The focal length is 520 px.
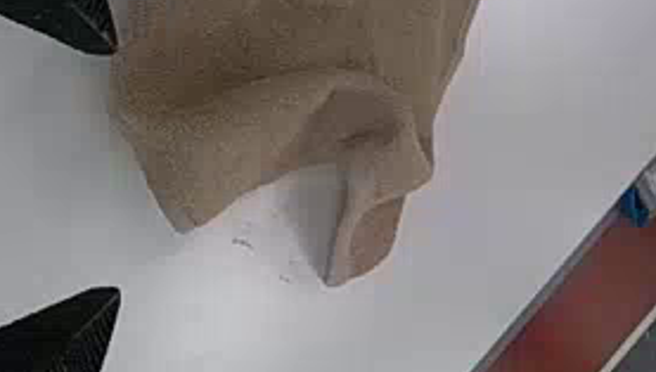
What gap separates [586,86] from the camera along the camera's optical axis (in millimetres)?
450

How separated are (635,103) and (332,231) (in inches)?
13.13

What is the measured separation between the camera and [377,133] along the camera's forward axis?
32.4 cm

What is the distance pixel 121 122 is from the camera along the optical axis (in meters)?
0.254

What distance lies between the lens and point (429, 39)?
1.055 ft

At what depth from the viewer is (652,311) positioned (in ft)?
8.688

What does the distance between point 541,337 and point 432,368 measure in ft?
6.383

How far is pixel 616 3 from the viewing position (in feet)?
1.409

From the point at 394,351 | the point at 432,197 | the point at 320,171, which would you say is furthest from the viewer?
the point at 394,351

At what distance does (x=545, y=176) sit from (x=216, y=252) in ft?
1.008

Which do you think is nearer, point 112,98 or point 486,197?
point 112,98

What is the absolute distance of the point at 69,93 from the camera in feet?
0.845

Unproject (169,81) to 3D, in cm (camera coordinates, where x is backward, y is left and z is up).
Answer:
(-26.6, 8.4, 5.5)

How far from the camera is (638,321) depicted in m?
2.619

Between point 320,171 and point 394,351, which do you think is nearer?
point 320,171

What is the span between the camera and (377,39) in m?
0.321

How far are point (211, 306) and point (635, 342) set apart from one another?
2.951m

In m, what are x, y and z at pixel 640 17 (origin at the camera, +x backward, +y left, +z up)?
(-0.450, -0.274, 0.148)

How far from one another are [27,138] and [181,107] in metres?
0.079

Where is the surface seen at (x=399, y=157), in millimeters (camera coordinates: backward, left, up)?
(-328, -45, 18)

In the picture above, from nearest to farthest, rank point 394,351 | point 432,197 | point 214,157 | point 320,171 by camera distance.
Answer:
point 214,157
point 320,171
point 432,197
point 394,351

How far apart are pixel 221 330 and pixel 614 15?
0.407 metres

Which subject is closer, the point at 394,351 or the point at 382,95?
the point at 382,95
